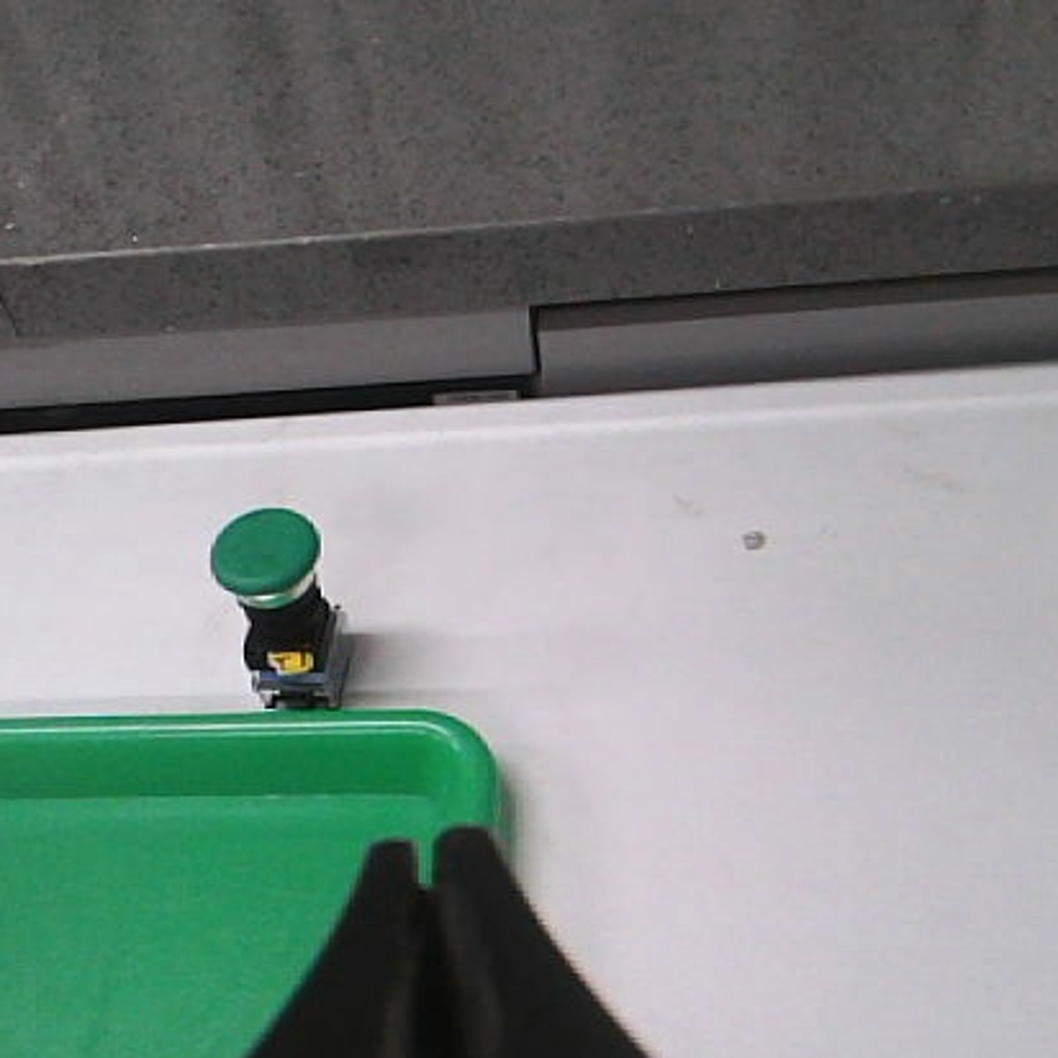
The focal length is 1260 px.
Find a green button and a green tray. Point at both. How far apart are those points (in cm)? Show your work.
Green button: at (263, 553), depth ~ 42.7 cm
Green tray: at (24, 936), depth ~ 42.9 cm
Difference in the image plane ~ 15.2 cm
Depth difference = 42.9 - 42.7 = 0.2 cm
Distance = sqrt(difference in the image plane**2 + depth difference**2) = sqrt(15.2**2 + 0.2**2) = 15.2 cm
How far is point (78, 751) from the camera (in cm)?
45.1
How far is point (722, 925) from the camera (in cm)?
40.0
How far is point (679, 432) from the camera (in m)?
0.55
